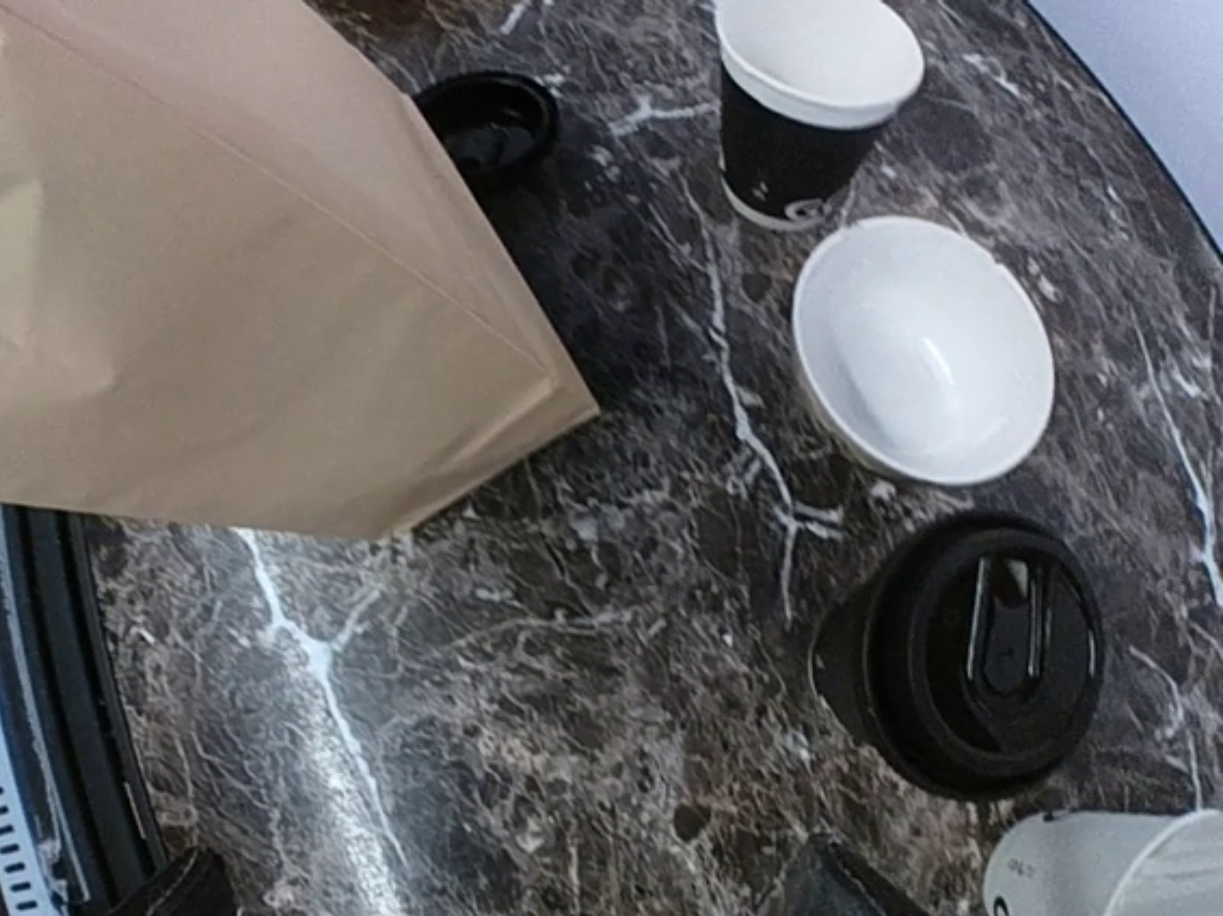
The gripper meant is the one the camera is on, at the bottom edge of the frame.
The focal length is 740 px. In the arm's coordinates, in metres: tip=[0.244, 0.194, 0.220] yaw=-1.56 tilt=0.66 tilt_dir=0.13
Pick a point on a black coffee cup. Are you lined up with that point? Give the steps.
Black coffee cup: pixel (956, 664)
Going straight down, the gripper lands at: (562, 750)
Offset right in the picture ≈ 0.115 m
Offset up in the picture ≈ 0.029 m
Picture right, in the arm's axes = (cos(yaw), sin(yaw)) = (cos(-1.56), sin(-1.56)) = (0.011, -1.000)
Picture up, in the arm's axes = (-sin(yaw), cos(yaw)) = (1.000, 0.011)
Move = offset right * picture right + offset up * picture up = 0.115 * (0.011, -1.000) + 0.029 * (1.000, 0.011) = (0.030, -0.115) m
Goal = tip + move = (0.244, 0.194) + (0.030, -0.115) = (0.274, 0.079) m
Distance to move = sqrt(0.030^2 + (-0.115)^2) = 0.119 m
Lined up (within 0.02 m)? 0.119 >= 0.02, so no
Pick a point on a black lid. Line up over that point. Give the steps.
Black lid: pixel (495, 119)
Going straight down, the gripper lands at: (562, 750)
Offset right in the picture ≈ -0.028 m
Offset up in the picture ≈ 0.324 m
Picture right, in the arm's axes = (cos(yaw), sin(yaw)) = (cos(-1.56), sin(-1.56)) = (0.011, -1.000)
Picture up, in the arm's axes = (-sin(yaw), cos(yaw)) = (1.000, 0.011)
Move = offset right * picture right + offset up * picture up = -0.028 * (0.011, -1.000) + 0.324 * (1.000, 0.011) = (0.324, 0.032) m
Goal = tip + move = (0.244, 0.194) + (0.324, 0.032) = (0.568, 0.226) m
Distance to move = sqrt(0.324^2 + 0.032^2) = 0.326 m
Already lined up (within 0.02 m)? 0.326 >= 0.02, so no
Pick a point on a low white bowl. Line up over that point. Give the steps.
Low white bowl: pixel (923, 346)
Going straight down, the gripper lands at: (562, 750)
Offset right in the picture ≈ 0.171 m
Offset up in the picture ≈ 0.169 m
Picture right, in the arm's axes = (cos(yaw), sin(yaw)) = (cos(-1.56), sin(-1.56)) = (0.011, -1.000)
Picture up, in the arm's axes = (-sin(yaw), cos(yaw)) = (1.000, 0.011)
Move = offset right * picture right + offset up * picture up = 0.171 * (0.011, -1.000) + 0.169 * (1.000, 0.011) = (0.171, -0.169) m
Goal = tip + move = (0.244, 0.194) + (0.171, -0.169) = (0.415, 0.025) m
Distance to move = sqrt(0.171^2 + (-0.169)^2) = 0.240 m
Already lined up (within 0.02 m)? 0.240 >= 0.02, so no
